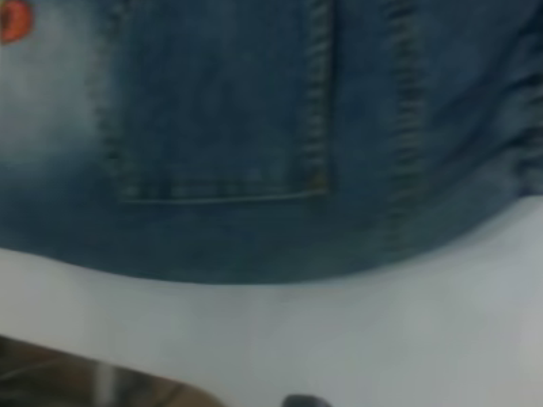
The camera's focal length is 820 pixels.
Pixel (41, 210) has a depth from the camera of 43.5 centimetres.
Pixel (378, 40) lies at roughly 34.0 centimetres from the camera.
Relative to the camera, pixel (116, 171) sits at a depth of 41.0 centimetres.
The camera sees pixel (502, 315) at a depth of 31.7 centimetres.
